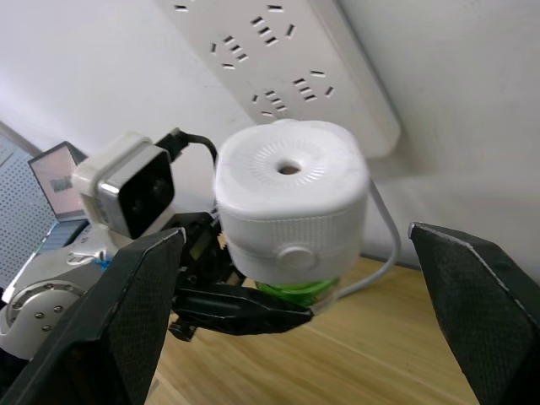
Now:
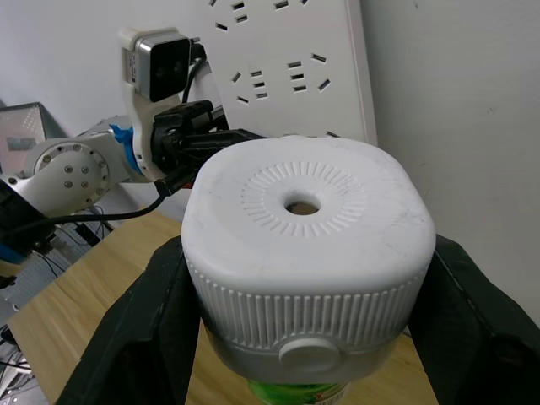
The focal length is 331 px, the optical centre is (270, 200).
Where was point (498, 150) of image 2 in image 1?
[486, 32]
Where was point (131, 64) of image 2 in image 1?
moved
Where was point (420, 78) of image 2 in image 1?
out of view
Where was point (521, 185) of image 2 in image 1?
[527, 65]
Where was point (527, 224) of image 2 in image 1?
out of view
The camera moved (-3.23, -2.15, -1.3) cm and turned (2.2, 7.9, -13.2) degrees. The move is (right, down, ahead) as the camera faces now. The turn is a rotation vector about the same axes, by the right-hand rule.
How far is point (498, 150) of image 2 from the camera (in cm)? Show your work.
Match in image 1: (486, 32)
Lens distortion: small
With the camera's turn undone = (486, 32) rotated by (-2.2, -7.9, 13.2) degrees = (451, 104)
Disparity in x = 451 - 498 = -47 px
Pixels from centre = 451 - 270 = 181 px
Depth = (focal length · move right - pixels from centre · move ahead) / disparity = (331 · (-3.23) - 181 · (-1.3)) / (-47) = (-1069.13 - (-235.3)) / (-47) = -833.83 / (-47) = 17.7 cm
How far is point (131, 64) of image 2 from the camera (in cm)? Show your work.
Match in image 1: it moved, so can't triangulate
Depth ≈ 19.1 cm
